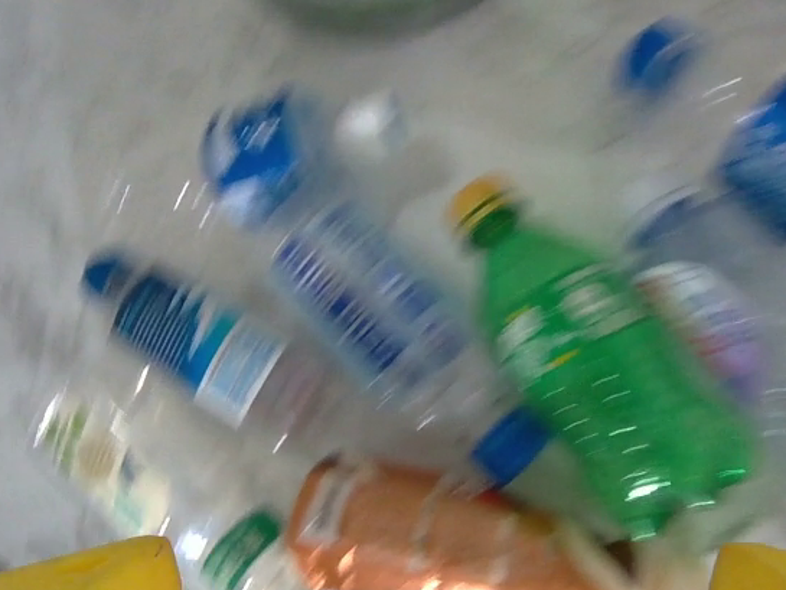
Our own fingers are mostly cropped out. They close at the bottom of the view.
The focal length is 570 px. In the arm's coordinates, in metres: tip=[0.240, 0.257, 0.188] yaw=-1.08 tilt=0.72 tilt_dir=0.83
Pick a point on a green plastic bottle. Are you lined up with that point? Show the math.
Green plastic bottle: pixel (659, 439)
Going straight down, the gripper lands at: (544, 525)
Offset right in the picture ≈ 0.042 m
Offset up in the picture ≈ 0.031 m
Picture right, in the arm's axes = (cos(yaw), sin(yaw)) = (cos(-1.08), sin(-1.08)) = (0.471, -0.882)
Picture up, in the arm's axes = (-sin(yaw), cos(yaw)) = (0.882, 0.471)
Move = offset right * picture right + offset up * picture up = 0.042 * (0.471, -0.882) + 0.031 * (0.882, 0.471) = (0.047, -0.022) m
Goal = tip + move = (0.240, 0.257) + (0.047, -0.022) = (0.287, 0.235) m
Length of the move = sqrt(0.047^2 + (-0.022)^2) = 0.052 m
Lined up (within 0.02 m)? 0.052 >= 0.02, so no
